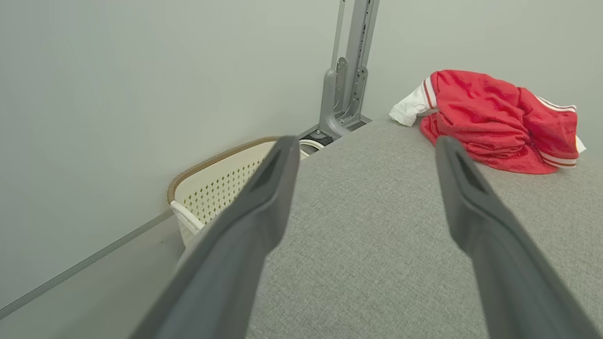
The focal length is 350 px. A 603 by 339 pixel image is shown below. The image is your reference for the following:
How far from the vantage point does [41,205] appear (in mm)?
497

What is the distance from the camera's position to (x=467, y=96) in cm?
41.8

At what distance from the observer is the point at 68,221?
0.536 meters

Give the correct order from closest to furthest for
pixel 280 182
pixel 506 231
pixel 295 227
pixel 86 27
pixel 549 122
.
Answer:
pixel 506 231, pixel 280 182, pixel 295 227, pixel 549 122, pixel 86 27

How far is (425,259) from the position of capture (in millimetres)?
278

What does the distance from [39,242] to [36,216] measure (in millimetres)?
44

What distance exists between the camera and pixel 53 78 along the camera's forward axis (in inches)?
17.06

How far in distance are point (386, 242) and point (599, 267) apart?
185mm

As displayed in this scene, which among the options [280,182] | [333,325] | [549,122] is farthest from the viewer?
[549,122]

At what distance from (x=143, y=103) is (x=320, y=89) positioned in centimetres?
49.1

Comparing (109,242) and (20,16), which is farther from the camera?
(109,242)

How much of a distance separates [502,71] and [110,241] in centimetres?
85.3

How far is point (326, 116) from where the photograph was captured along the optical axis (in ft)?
3.191

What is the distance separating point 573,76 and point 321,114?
2.056 ft

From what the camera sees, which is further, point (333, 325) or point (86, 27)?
point (86, 27)

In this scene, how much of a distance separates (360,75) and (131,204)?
2.267 ft

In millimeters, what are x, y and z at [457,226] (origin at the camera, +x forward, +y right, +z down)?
(80, 38, 14)

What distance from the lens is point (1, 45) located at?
1.244 ft

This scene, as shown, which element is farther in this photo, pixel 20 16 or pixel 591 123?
pixel 591 123

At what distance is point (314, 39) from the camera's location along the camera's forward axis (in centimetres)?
80.0

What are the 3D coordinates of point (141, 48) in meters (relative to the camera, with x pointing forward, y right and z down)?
(0.497, -0.221, -0.168)

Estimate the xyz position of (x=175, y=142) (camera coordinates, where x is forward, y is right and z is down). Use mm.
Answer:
(622, -211, -48)

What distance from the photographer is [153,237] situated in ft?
2.173
